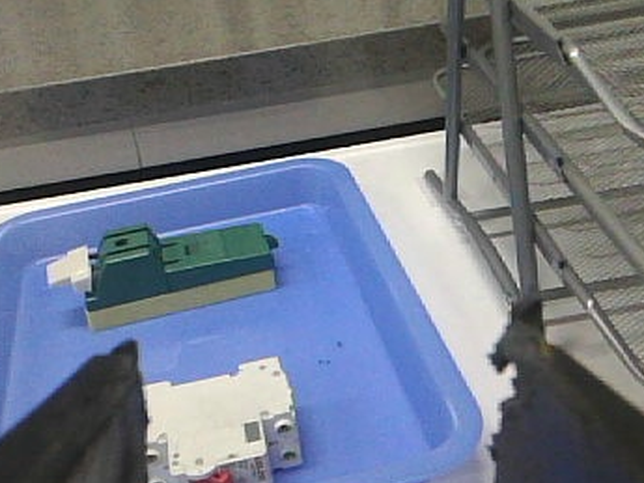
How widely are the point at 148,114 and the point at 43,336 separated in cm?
22.1

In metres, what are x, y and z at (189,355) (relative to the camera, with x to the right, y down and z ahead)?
(-0.078, 0.067, 0.542)

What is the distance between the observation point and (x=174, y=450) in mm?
424

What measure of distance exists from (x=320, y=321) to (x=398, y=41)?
270 millimetres

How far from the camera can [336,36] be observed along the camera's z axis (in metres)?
0.716

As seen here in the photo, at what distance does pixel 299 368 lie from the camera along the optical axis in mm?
519

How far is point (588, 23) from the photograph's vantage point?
49.9cm

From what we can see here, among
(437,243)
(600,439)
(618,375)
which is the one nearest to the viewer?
(600,439)

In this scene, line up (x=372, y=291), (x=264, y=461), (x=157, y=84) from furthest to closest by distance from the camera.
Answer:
(x=157, y=84) > (x=372, y=291) > (x=264, y=461)

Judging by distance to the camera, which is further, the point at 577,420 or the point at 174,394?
the point at 174,394

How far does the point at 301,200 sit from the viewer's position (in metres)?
0.673

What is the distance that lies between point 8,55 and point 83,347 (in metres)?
0.330

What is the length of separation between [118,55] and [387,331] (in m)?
0.359

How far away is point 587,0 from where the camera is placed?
52.2 cm

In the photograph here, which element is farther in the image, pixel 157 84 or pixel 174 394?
pixel 157 84

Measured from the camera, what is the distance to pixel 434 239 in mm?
622

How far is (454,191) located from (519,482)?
0.524 meters

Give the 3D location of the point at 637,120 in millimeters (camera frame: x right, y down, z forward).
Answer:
(126, -49, 365)

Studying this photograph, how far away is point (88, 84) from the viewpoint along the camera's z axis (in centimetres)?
70.0

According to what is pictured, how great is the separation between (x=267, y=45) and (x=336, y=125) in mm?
92

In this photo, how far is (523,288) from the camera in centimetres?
48.4

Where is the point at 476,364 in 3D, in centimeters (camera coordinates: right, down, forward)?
(8.5, 6.8, 50.9)

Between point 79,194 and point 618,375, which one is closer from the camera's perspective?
point 618,375
